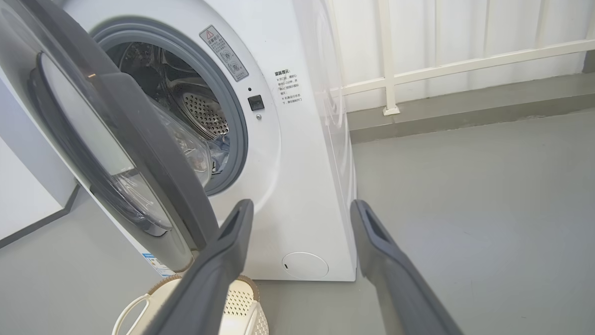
Is the drum at pixel column 198, row 111 farther from the camera than the spot at column 165, row 191? Return a boolean.
Answer:
True
i need the depth for the spot at column 501, row 12
(in centimeters) Number only.
Answer:
87.6
Quick one: depth of the spot at column 253, row 72, in centimeters? Number only.
Answer:
34.4
Checking: how far is the spot at column 81, row 45 from my camera right now, in centimeters? Number only.
Answer:
16.9
Please estimate how far the drum at pixel column 198, row 111 lies from the spot at column 165, row 191. (in centimeters) Number only.
Answer:
57.3
